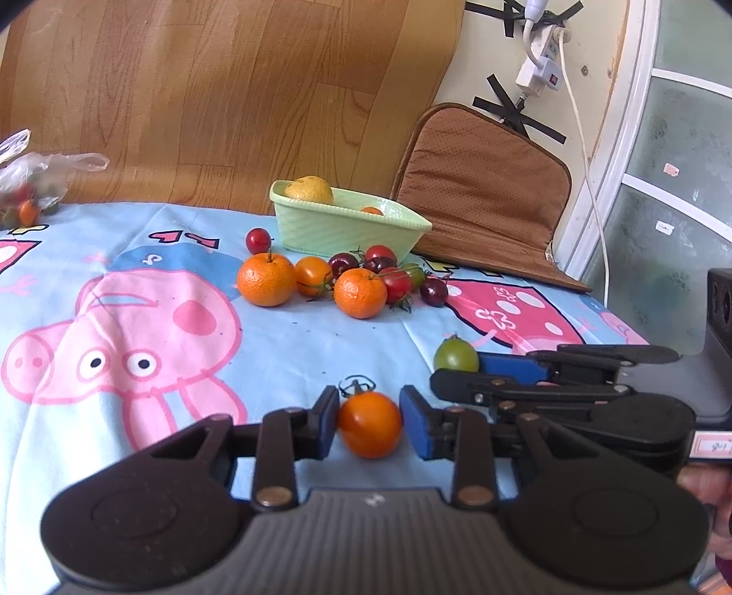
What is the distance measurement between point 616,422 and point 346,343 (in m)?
0.166

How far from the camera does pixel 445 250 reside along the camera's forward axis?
451mm

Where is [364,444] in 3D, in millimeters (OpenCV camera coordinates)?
(-5, 55, 139)

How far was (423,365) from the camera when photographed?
8.74 inches

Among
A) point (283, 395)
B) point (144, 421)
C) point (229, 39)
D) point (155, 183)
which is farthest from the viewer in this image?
point (155, 183)

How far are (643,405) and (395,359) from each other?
0.498 feet

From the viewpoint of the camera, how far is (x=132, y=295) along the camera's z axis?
19.6 centimetres

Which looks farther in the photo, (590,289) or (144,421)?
(590,289)

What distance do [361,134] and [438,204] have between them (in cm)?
17.1

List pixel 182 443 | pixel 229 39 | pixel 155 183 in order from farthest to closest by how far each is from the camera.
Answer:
pixel 155 183, pixel 229 39, pixel 182 443

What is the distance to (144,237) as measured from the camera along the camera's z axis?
0.277 m

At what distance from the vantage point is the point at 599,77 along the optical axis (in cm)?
47.4

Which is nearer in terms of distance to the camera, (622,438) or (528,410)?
(622,438)

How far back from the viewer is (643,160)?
48.5cm

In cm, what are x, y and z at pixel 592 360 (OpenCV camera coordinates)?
(12.6, 2.6, 16.8)

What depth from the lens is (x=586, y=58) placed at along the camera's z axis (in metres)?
0.445

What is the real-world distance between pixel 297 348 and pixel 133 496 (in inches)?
6.17

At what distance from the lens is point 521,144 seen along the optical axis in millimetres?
510

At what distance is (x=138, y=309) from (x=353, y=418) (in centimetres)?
16.1

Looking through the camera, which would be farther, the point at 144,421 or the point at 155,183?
the point at 155,183

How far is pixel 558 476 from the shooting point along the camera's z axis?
0.059 metres

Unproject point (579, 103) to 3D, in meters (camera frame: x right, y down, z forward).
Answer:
(0.422, -0.438, 0.508)

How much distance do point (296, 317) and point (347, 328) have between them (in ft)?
0.119
